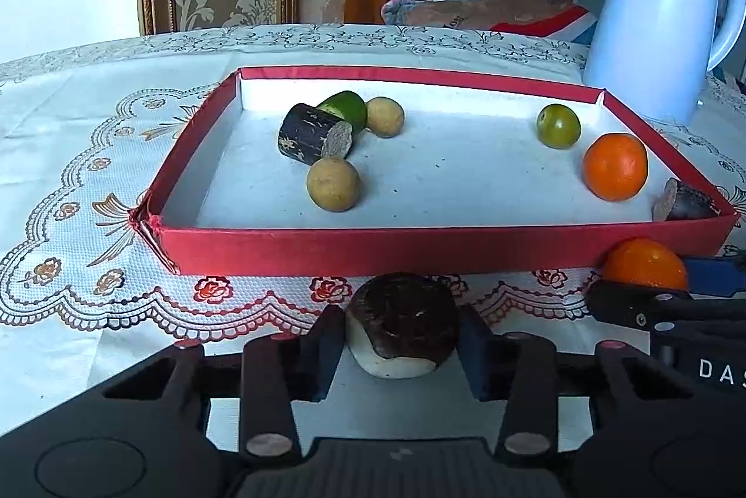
**Question:** Is the small tan fruit at [333, 183] more than 3 in wide, edge to edge? Return a boolean.
**Answer:** false

**Question:** Which sits in front relative to the camera, the white kettle or the small tan fruit at [333, 183]?
**Answer:** the small tan fruit

**Question:** Say the depth of the dark brown-and-white fruit at [402, 324].
**Answer:** 5.5 in

**Question:** So how far away from us is the orange at [614, 162] in this picture?
**Answer:** 9.7 in

